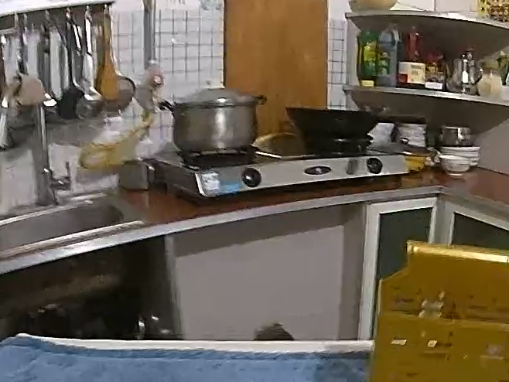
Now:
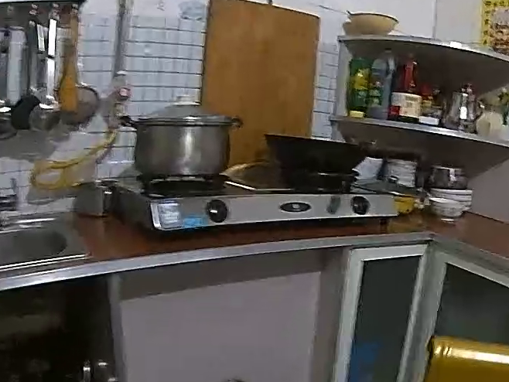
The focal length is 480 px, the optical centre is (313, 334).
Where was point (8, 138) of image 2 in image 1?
[56, 127]
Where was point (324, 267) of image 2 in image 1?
[346, 221]
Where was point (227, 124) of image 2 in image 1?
[254, 102]
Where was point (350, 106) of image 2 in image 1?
[361, 76]
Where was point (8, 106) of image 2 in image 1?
[55, 99]
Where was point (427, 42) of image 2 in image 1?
[427, 14]
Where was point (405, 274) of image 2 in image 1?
[419, 223]
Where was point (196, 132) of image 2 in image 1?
[227, 112]
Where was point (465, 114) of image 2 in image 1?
[466, 77]
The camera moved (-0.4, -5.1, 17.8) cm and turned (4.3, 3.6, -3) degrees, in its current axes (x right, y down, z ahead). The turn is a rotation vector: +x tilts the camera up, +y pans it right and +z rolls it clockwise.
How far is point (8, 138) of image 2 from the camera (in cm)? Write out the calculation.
In image 1: (56, 127)
Lens distortion: too large to triangulate
Depth ≈ 101.3 cm
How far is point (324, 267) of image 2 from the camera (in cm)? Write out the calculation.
In image 1: (346, 221)
Lens distortion: small
With the camera's turn undone = (346, 221) rotated by (-4.3, -3.6, 3) degrees = (320, 260)
Disparity in y = 260 - 267 = -7 px, too small to triangulate
Depth ≈ 124.9 cm
